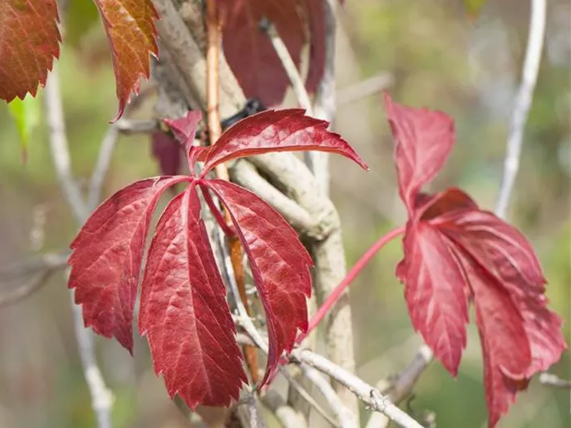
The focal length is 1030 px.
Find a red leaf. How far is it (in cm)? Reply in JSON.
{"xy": [189, 310], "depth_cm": 36.1}
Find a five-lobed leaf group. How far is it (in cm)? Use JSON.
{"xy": [194, 260], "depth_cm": 36.2}
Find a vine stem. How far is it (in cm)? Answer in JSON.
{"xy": [349, 280], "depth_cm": 43.2}
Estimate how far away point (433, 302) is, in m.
0.422
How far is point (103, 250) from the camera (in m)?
0.370
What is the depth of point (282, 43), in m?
0.469
